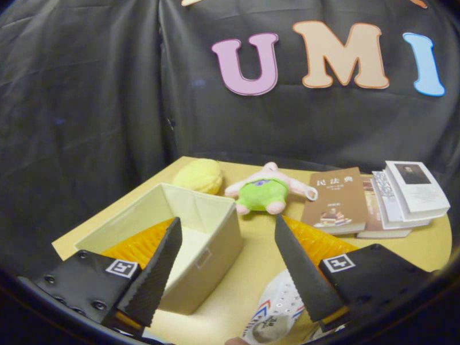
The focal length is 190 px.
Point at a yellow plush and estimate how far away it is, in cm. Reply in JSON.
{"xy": [198, 177], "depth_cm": 57.8}
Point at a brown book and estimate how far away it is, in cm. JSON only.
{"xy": [335, 213], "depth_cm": 37.6}
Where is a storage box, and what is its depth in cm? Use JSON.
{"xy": [205, 212], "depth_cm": 37.9}
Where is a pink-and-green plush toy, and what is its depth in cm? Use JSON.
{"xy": [261, 192], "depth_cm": 46.3}
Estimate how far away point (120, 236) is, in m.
0.296
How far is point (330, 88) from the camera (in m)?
0.651
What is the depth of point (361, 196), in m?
0.386
